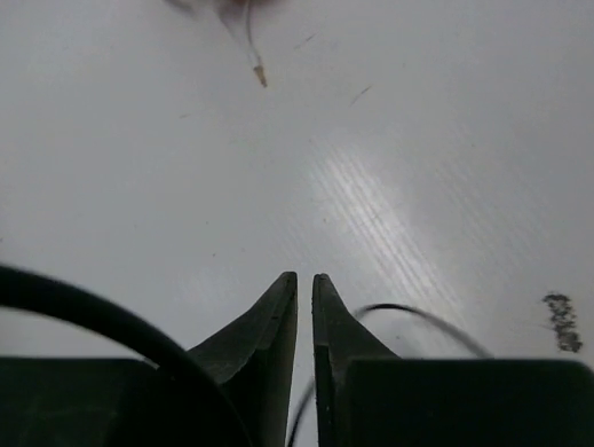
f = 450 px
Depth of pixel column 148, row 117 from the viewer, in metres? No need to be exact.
0.35
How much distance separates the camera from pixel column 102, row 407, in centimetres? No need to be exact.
4
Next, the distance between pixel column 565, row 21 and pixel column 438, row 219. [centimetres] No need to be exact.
14
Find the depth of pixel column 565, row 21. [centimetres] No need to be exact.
25
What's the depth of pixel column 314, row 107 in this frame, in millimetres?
295
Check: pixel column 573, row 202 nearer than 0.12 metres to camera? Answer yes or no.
No.
